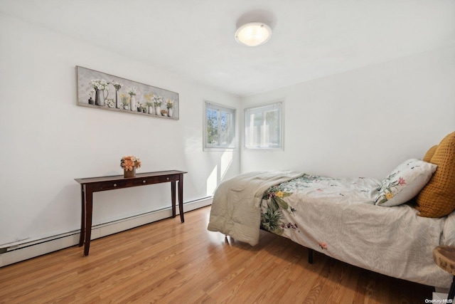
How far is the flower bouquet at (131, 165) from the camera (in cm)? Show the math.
Edge pixels: (130, 155), (130, 177)
Real size: about 26.6 cm
Apparent size = 177 - 155 = 22 px
Focal length: about 180 px
Distance = focal length * real size / apparent size = 180 * 26.6 / 22 = 217.6 cm
